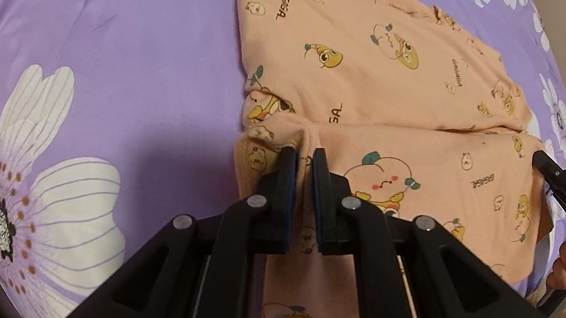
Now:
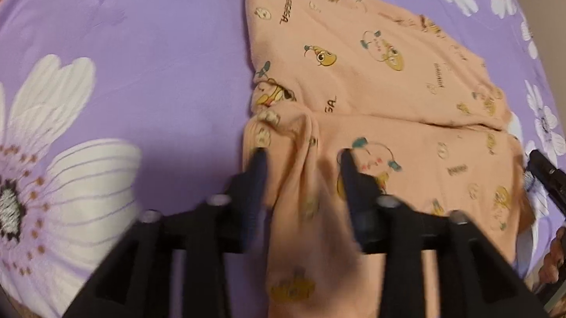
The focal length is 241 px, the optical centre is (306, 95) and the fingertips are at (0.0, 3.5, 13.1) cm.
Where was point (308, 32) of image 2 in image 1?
[309, 28]
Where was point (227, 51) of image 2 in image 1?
[217, 54]
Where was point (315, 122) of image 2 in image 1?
[315, 137]
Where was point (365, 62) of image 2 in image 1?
[376, 61]
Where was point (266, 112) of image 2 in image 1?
[258, 129]
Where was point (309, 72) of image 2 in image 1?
[310, 77]
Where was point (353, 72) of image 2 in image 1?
[361, 73]
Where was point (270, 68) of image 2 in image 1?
[264, 74]
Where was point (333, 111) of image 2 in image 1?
[338, 121]
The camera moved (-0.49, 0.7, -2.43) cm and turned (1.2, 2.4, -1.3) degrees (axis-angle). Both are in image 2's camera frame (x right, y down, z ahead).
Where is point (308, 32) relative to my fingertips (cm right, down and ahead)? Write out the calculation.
Same point in image 1: (309, 28)
Lens distortion: small
Corrected for the turn = (309, 28) rotated by (-1.2, -2.4, 1.3) degrees = (300, 33)
Disparity in x = 300 − 308 = -8 px, too small to triangulate
Depth by eye ≈ 18.4 cm
Right of the camera = (x − centre x) × depth ÷ focal length = (308 − 306) × 18.4 ÷ 241 = 0.2 cm
Down from the camera = (y − centre y) × depth ÷ focal length = (32 − 95) × 18.4 ÷ 241 = -4.8 cm
Offset = (right, down, depth) − fingertips = (0.2, -4.8, 18.4) − (0.0, 3.5, 13.1) = (0.2, -8.3, 5.3) cm
Between the fingers? no
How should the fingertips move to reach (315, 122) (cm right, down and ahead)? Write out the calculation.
Same point in image 1: (315, 137)
Lens distortion: small
Corrected for the turn = (315, 137) rotated by (-1.2, -2.4, 1.3) degrees = (304, 142)
Disparity in y = 142 − 122 = 20 px
Pixels from centre = 142 − 95 = 47 px
Depth = (focal length × move down − pixels from centre × move ahead) ÷ disparity = (241 × 0.7 − 47 × (-2.43)) ÷ 20 = (168.7 − (-114.21)) ÷ 20 = 282.91 ÷ 20 = 14.1 cm
Right of the camera = (x − centre x) × depth ÷ focal length = (315 − 306) × 14.1 ÷ 241 = 0.5 cm
Down from the camera = (y − centre y) × depth ÷ focal length = (122 − 95) × 14.1 ÷ 241 = 1.6 cm
Offset = (right, down, depth) − fingertips = (0.5, 1.6, 14.1) − (0.0, 3.5, 13.1) = (0.5, -1.9, 1.0) cm
Between the fingers? no
